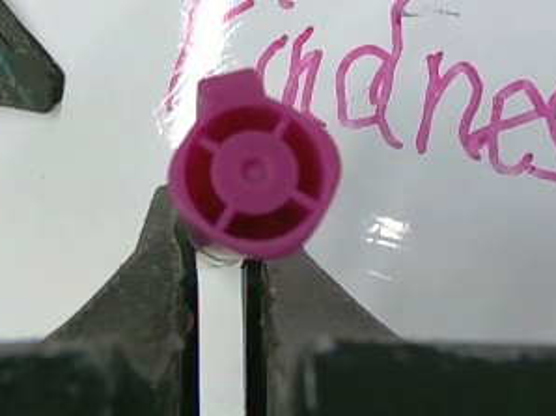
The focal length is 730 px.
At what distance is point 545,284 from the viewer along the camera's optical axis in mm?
187

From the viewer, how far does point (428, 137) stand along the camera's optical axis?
0.612 feet

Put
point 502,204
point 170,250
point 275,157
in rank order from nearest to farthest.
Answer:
point 275,157
point 170,250
point 502,204

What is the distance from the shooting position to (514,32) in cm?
17.3

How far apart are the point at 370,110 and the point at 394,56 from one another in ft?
0.050

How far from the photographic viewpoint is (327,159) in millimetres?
82

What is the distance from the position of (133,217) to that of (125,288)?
4.95 inches

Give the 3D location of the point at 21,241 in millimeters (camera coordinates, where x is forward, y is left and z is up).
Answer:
(238, 84, -11)

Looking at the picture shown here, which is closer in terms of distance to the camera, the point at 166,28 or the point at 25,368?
the point at 25,368

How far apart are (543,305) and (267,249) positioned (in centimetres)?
12.6

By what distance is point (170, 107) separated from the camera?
0.207m

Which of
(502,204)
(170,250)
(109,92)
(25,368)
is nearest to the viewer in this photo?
(25,368)

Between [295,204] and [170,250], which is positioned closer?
[295,204]

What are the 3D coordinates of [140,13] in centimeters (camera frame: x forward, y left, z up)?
(20.2, 3.9, 5.5)

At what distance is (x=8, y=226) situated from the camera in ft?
0.784

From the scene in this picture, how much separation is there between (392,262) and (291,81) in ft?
0.180

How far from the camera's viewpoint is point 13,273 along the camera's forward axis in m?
0.243

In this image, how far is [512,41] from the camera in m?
0.174

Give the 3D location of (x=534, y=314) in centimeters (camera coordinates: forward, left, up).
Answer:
(19.0, -6.4, -2.6)

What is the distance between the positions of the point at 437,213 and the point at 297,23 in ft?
0.200

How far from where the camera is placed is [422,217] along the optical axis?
0.632ft

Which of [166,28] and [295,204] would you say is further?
[166,28]

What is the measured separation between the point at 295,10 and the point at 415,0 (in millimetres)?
31
